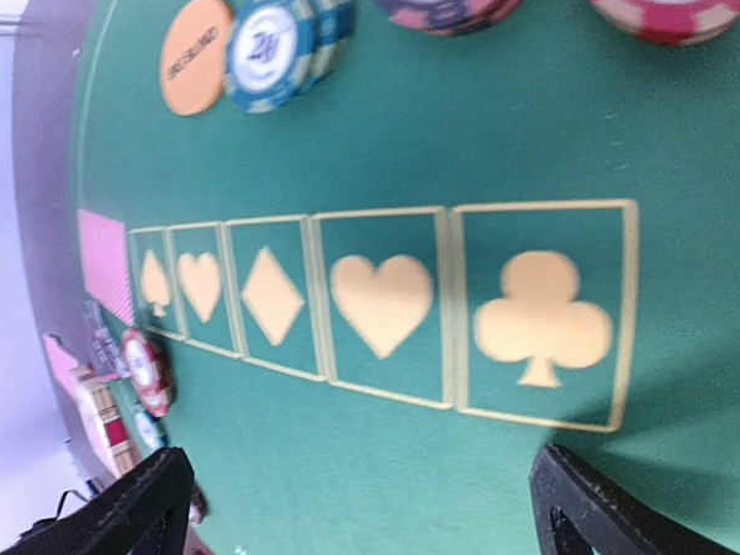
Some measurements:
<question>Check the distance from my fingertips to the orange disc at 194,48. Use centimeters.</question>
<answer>It's 15.9 centimeters.</answer>
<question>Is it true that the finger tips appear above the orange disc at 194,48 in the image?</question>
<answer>No.</answer>
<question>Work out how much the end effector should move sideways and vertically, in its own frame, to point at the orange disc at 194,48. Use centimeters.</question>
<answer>The gripper should go 6.5 centimeters left and 10.4 centimeters up.</answer>
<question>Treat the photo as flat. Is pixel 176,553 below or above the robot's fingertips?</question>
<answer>In the photo, pixel 176,553 is below the robot's fingertips.</answer>
